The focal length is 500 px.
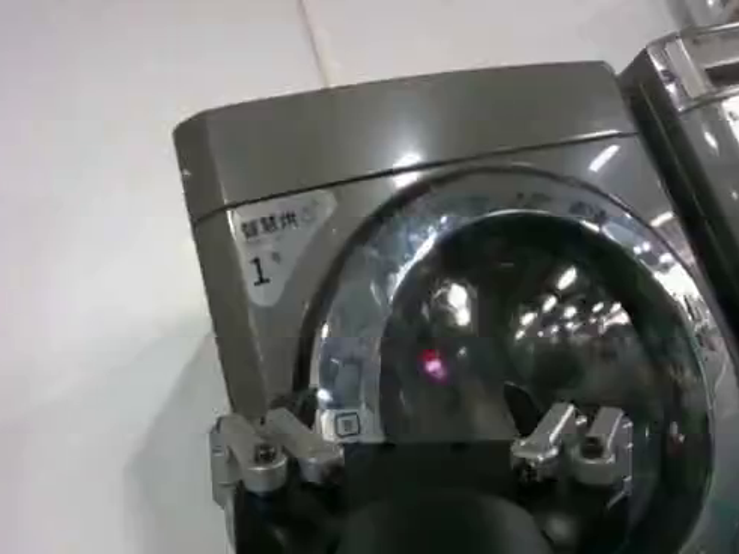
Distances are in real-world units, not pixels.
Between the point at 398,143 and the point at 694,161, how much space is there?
48.6 cm

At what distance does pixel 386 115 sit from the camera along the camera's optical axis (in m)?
0.649

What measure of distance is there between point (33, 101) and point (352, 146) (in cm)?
112.3

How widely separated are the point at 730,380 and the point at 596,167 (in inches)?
12.72

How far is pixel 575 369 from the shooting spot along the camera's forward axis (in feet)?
2.117

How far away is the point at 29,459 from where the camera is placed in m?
1.047

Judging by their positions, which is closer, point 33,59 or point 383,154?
point 383,154

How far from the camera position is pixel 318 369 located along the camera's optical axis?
512 mm

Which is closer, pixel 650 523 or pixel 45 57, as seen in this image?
pixel 650 523

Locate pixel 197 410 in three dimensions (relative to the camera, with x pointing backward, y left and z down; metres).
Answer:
(-1.123, 0.381, 0.298)

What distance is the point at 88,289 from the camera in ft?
3.863

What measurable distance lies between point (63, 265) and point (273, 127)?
83.8cm

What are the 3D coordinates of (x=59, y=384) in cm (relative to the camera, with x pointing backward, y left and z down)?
(-110.2, 67.1, 23.4)

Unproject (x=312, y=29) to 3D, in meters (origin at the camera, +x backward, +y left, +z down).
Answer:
(-1.536, 0.173, -0.758)

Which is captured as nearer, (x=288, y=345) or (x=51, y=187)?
(x=288, y=345)

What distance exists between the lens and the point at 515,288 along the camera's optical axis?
64.6cm

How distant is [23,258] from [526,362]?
1150mm

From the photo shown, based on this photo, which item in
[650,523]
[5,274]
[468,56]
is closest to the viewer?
[650,523]

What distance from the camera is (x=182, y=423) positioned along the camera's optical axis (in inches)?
43.67

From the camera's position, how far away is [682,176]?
0.773m

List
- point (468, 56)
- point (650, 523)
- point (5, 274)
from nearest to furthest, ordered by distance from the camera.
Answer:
point (650, 523)
point (5, 274)
point (468, 56)

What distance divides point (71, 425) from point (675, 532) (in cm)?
111.7

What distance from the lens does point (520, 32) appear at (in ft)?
5.487
